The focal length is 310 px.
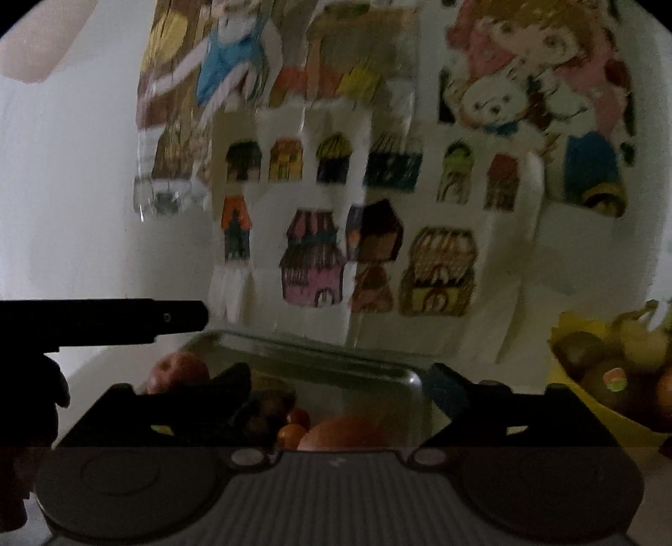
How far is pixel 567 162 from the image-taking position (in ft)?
0.832

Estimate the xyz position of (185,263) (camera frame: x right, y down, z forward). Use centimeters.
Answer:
(-21.3, -3.6, 39.4)

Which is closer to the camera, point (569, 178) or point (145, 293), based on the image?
point (569, 178)

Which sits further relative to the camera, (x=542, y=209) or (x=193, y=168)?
(x=193, y=168)

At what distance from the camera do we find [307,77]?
281 millimetres

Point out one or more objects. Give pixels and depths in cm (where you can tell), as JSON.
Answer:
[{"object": "red apple", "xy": [177, 370], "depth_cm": 26.9}, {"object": "yellow bowl", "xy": [563, 380]}, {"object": "white wall", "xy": [76, 189]}, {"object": "grey metal tray", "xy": [414, 380], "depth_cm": 34.7}, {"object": "orange fruit", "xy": [349, 433], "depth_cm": 20.8}]

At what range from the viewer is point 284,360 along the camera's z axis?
0.385m

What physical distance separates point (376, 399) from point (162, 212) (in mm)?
370

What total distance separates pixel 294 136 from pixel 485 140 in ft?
0.659

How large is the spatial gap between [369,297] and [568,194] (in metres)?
0.261

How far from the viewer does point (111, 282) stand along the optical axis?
44.3 cm

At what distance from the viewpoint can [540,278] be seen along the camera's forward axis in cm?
30.7

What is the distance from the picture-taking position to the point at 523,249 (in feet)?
0.985

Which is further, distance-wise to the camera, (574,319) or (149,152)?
(149,152)

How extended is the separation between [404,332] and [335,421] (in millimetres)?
161

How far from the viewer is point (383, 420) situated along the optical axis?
30.2cm

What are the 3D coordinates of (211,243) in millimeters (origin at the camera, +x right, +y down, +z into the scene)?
(-165, -60, 375)

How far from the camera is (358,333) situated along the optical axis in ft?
1.181
